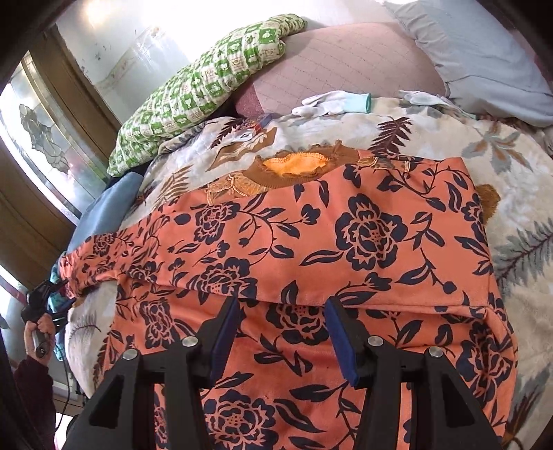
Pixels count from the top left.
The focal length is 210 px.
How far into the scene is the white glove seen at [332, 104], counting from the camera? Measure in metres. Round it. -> 0.36 m
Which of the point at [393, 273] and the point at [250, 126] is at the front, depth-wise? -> the point at [393, 273]
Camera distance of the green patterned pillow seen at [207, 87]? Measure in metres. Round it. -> 0.37 m
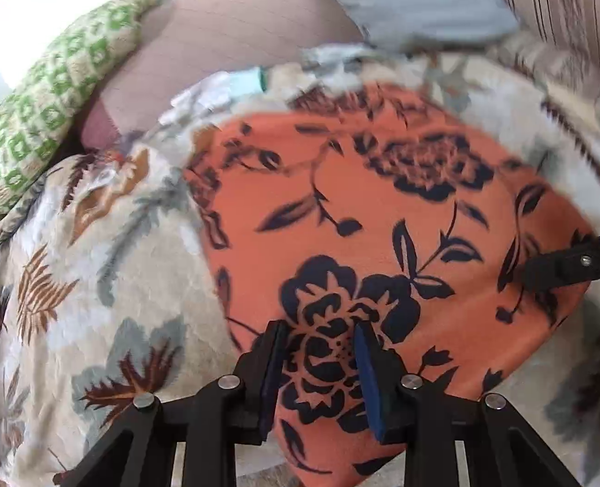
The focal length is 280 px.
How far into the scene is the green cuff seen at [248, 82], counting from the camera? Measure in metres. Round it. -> 0.37 m
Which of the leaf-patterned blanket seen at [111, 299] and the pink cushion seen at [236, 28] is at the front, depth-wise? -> the leaf-patterned blanket
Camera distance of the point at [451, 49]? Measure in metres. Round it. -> 0.33 m
